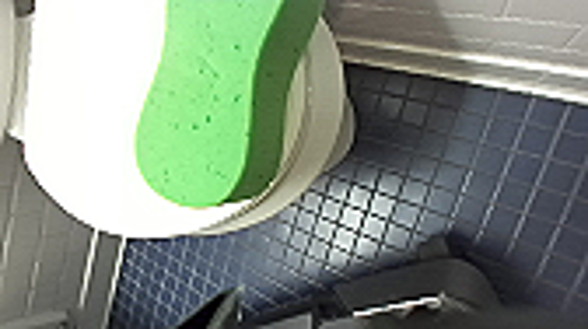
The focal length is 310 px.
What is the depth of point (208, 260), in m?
0.899
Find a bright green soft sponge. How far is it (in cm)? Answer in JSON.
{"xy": [211, 127], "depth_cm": 23.0}
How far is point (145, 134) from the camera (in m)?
0.267
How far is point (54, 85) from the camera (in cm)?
41.0
